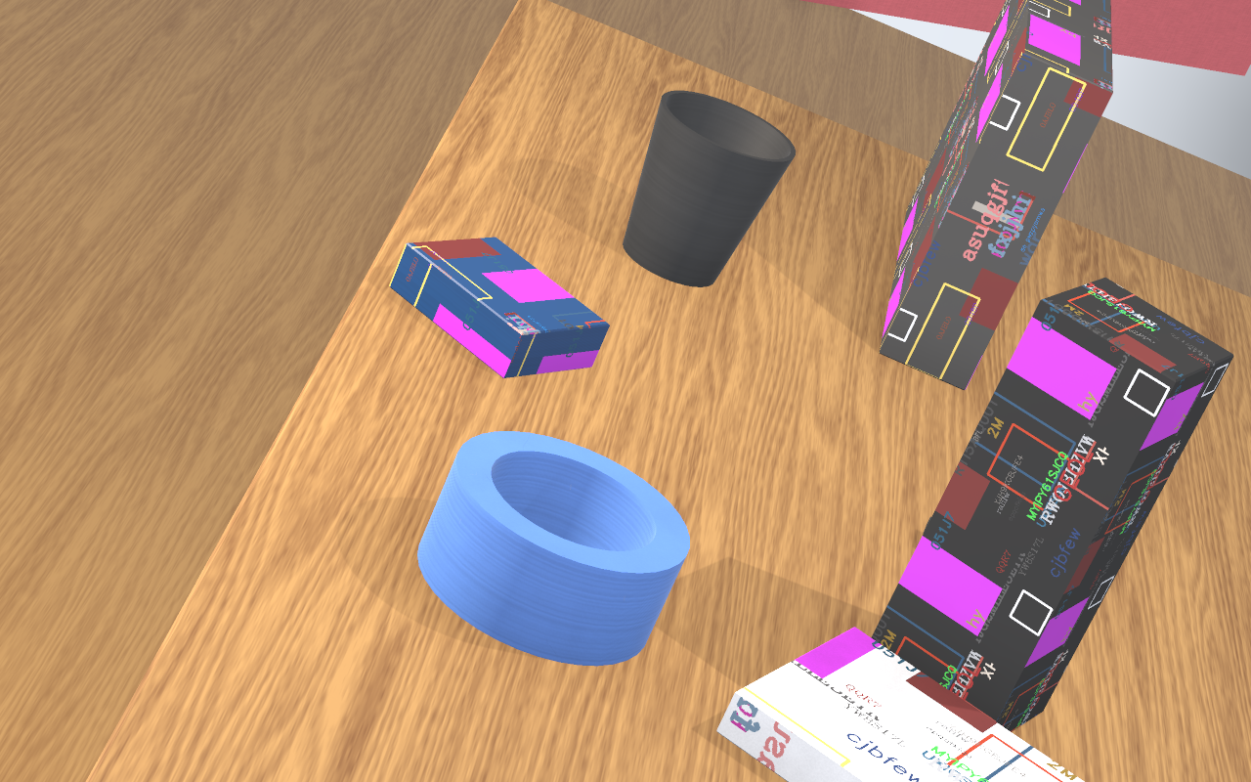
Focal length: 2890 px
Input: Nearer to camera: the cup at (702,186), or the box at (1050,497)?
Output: the box
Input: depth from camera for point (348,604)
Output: 3.9 feet
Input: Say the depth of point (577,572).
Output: 3.9 feet
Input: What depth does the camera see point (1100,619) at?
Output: 4.8 feet
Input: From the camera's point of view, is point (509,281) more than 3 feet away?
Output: yes
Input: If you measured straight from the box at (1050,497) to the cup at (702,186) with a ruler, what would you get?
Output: 1.4 feet
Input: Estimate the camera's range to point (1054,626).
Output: 4.2 feet
